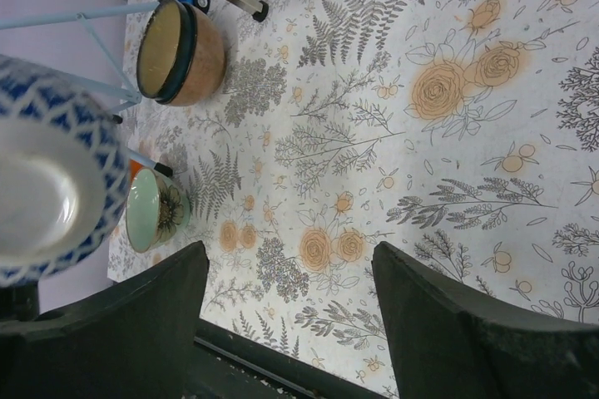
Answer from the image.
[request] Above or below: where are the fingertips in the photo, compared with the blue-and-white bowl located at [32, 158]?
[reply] In the photo, the fingertips are below the blue-and-white bowl located at [32, 158].
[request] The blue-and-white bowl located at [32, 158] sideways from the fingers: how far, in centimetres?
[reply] Something like 11.2 centimetres left.
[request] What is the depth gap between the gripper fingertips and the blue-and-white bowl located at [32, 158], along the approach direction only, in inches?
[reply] Roughly 1.3 inches ahead of the tips.
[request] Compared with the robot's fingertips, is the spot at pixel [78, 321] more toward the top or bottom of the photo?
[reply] The spot at pixel [78, 321] is nearer the bottom of the photo than the robot's fingertips.
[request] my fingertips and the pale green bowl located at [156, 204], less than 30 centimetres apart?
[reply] Nope.
